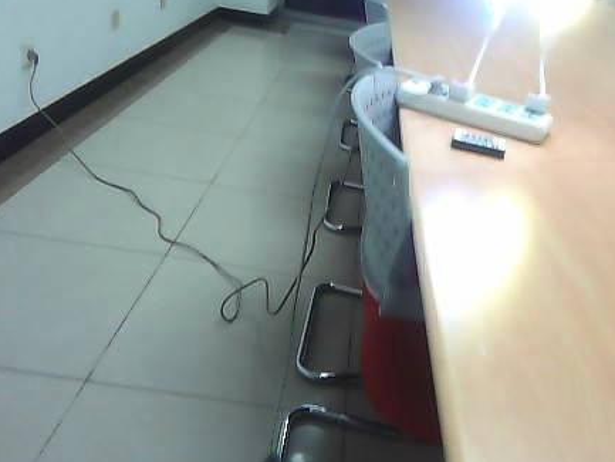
Is the camera closer to pixel x=411, y=12 than to pixel x=108, y=323? Yes or no? Answer: no
Kindly provide the distance between pixel x=554, y=260 and pixel x=345, y=215. A rough figure will do. Answer: ~6 ft
Estimate the camera's range to pixel x=6, y=17. A rough figure will do. Answer: ~8 ft
Which one's further back, pixel x=554, y=260 or pixel x=220, y=188? Answer: pixel x=220, y=188
Give me the range from the camera to pixel x=61, y=22. A rough figure will do. Answer: ~9 ft
Could you work out the distance between pixel x=108, y=323 and pixel x=220, y=188? A rough figure will do. Answer: ~3 ft
